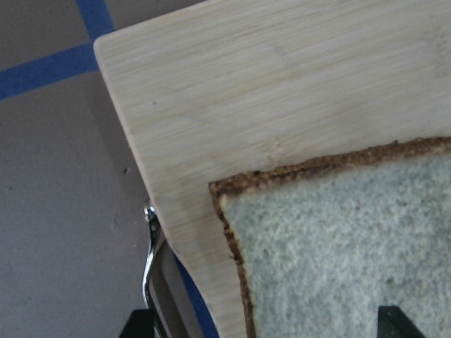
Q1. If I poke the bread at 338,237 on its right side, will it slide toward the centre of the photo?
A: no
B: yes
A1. B

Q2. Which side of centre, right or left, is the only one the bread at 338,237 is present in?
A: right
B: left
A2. A

